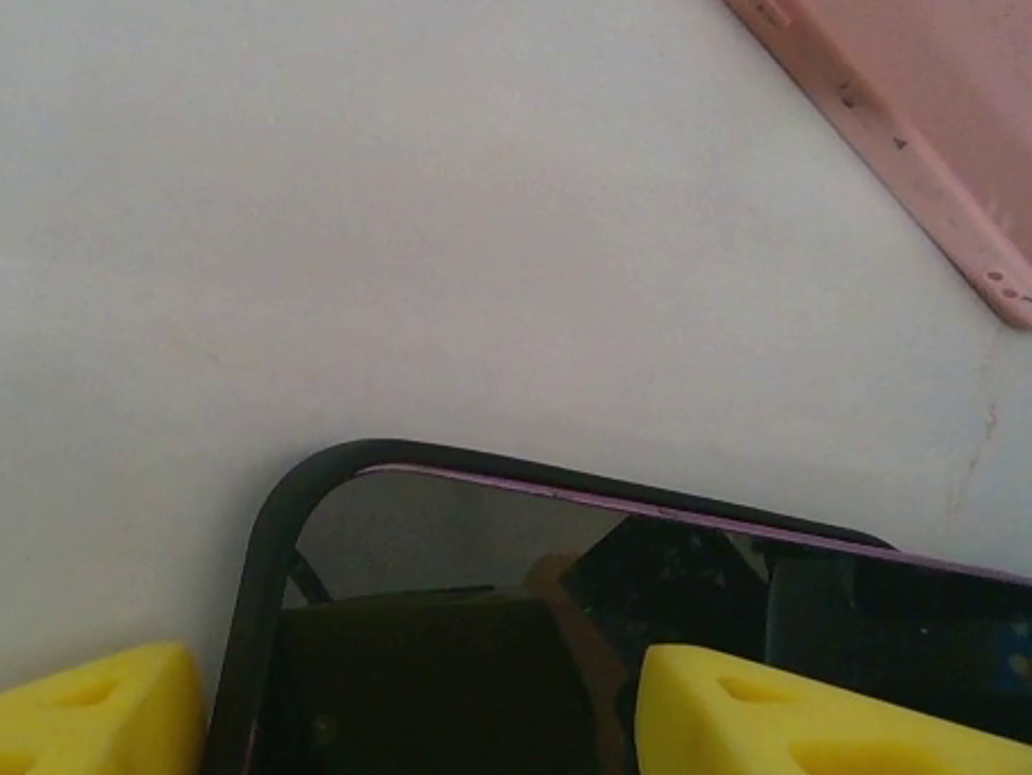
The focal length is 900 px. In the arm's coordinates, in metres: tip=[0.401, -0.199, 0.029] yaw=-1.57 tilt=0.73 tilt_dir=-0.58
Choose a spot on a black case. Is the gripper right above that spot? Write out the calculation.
Black case: at (271, 544)
Spot straight below the gripper: (418, 692)
Error right in the image ≈ -0.016 m
Error up in the image ≈ 0.016 m
Image right, in the arm's axes = (cos(yaw), sin(yaw)) = (cos(-1.57), sin(-1.57)) = (0.001, -1.000)
Image up, in the arm's axes = (-sin(yaw), cos(yaw)) = (1.000, 0.001)
Move = error right × image right + error up × image up = -0.016 × (0.001, -1.000) + 0.016 × (1.000, 0.001) = (0.016, 0.016) m
Target = tip + move = (0.401, -0.199) + (0.016, 0.016) = (0.417, -0.183) m
Length of the move = √(0.016² + 0.016²) = 0.023 m
Lined up (within 0.02 m)? 0.023 ≥ 0.02, so no
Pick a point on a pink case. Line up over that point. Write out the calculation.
Pink case: at (880, 21)
Spot straight below the gripper: (418, 692)
Error right in the image ≈ 0.091 m
Error up in the image ≈ 0.099 m
Image right, in the arm's axes = (cos(yaw), sin(yaw)) = (cos(-1.57), sin(-1.57)) = (0.001, -1.000)
Image up, in the arm's axes = (-sin(yaw), cos(yaw)) = (1.000, 0.001)
Move = error right × image right + error up × image up = 0.091 × (0.001, -1.000) + 0.099 × (1.000, 0.001) = (0.099, -0.091) m
Target = tip + move = (0.401, -0.199) + (0.099, -0.091) = (0.500, -0.290) m
Length of the move = √(0.099² + (-0.091)²) = 0.134 m
Lined up to begin with (within 0.02 m)? 0.134 ≥ 0.02, so no
